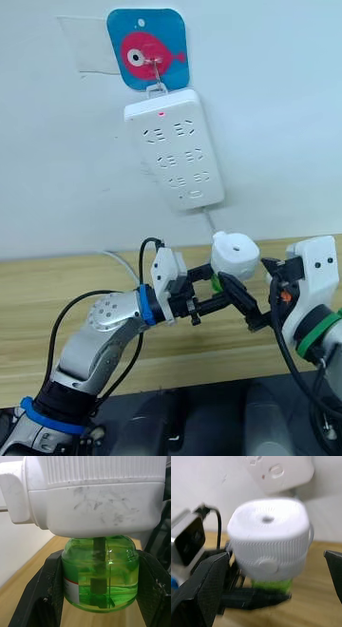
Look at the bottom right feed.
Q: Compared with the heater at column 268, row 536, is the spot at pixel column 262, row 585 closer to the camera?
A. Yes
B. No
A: B
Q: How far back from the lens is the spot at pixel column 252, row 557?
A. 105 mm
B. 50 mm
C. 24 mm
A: A
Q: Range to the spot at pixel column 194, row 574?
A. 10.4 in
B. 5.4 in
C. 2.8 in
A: C
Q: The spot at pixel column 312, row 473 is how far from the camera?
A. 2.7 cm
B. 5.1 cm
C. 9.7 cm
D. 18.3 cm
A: D
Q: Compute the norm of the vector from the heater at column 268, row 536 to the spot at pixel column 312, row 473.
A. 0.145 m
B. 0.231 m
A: A
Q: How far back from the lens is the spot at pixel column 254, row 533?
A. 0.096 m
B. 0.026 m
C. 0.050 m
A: A
